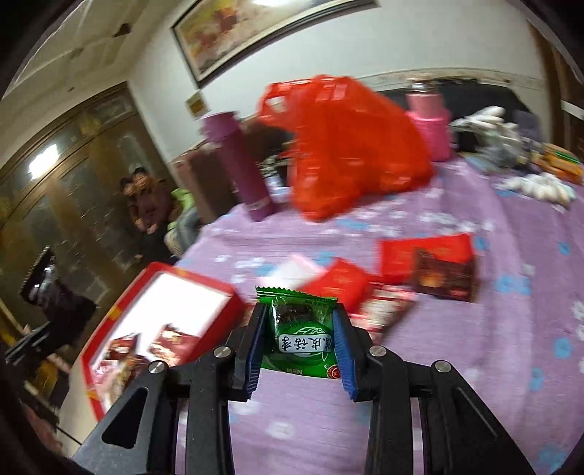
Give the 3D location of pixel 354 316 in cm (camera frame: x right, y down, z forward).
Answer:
(4.9, 5.6, 18.3)

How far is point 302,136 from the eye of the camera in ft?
1.070

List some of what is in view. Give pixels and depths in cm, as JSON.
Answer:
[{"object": "green packet", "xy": [303, 334], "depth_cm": 10.1}, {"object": "purple tablecloth", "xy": [458, 363], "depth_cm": 12.7}]

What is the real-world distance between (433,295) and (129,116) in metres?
3.788

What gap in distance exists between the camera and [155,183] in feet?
6.274

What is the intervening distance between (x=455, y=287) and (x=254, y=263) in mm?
263

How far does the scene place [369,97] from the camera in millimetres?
293

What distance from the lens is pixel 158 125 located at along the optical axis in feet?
7.854

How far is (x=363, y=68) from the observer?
1162 millimetres

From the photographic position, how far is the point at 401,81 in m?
1.099

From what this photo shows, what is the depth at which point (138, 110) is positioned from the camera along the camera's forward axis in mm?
2201

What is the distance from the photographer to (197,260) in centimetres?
38.6

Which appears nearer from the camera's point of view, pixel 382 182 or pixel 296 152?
pixel 382 182

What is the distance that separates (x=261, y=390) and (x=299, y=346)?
4.49 inches

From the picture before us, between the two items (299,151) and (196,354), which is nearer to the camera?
(196,354)

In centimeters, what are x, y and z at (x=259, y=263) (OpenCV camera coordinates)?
(-5.6, 1.7, 32.4)

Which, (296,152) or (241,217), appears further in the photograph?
(241,217)

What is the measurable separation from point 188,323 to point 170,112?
3.076 meters
